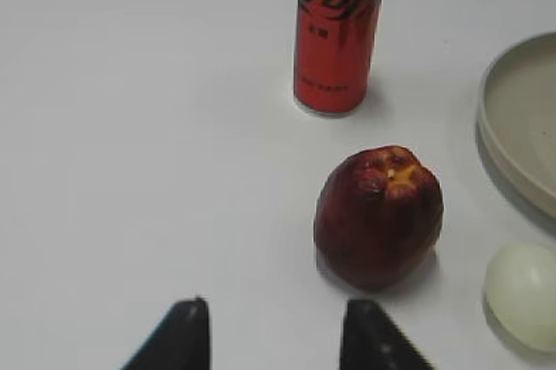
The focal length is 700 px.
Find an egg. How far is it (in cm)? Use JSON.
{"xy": [531, 295], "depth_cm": 33.5}
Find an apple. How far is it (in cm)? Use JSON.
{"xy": [379, 216], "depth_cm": 33.6}
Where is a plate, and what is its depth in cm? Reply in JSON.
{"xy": [514, 152], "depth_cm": 44.2}
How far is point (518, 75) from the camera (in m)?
0.486
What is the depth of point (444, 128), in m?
0.470
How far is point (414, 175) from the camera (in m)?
0.339
